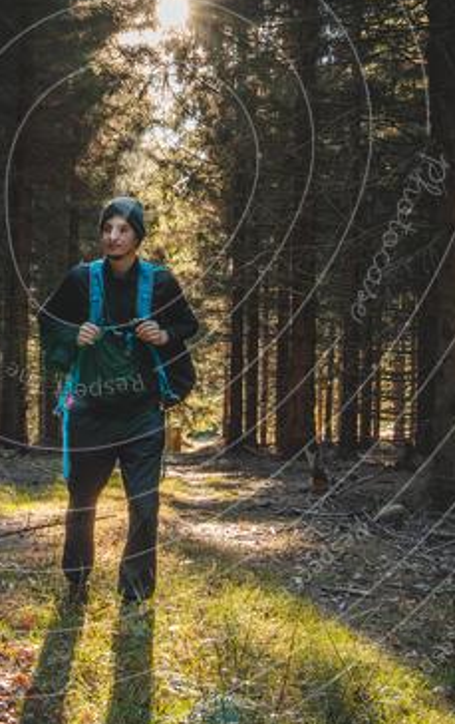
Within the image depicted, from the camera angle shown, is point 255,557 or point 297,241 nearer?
point 255,557

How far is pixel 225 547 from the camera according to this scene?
941 centimetres

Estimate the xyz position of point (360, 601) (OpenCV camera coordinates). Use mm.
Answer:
(1056, 1911, 7554)

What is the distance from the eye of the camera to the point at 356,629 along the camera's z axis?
6.80m

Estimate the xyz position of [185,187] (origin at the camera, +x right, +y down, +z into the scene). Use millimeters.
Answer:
(-1019, -4265, 20506)

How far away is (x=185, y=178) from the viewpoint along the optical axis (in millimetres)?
20777

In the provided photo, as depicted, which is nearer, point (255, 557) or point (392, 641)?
point (392, 641)

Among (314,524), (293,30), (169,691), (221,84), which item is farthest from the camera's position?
(221,84)

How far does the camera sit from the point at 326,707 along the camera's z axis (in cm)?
517

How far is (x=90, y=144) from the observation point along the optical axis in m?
21.2

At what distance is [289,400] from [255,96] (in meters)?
6.43

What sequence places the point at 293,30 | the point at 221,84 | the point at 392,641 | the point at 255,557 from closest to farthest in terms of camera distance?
the point at 392,641 < the point at 255,557 < the point at 293,30 < the point at 221,84

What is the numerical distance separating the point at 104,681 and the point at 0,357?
14.3 metres

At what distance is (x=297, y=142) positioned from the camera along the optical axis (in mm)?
15513

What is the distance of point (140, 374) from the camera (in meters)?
6.68

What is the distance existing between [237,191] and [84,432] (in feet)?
43.8

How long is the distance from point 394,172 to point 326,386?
12338mm

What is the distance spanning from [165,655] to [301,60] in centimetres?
1118

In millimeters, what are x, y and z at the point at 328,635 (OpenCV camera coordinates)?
(665, 1830, 6330)

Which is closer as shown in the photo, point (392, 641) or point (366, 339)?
point (392, 641)

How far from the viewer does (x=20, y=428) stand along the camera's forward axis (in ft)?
64.1

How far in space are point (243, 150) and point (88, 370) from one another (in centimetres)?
1297

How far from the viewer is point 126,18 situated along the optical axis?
19500 millimetres
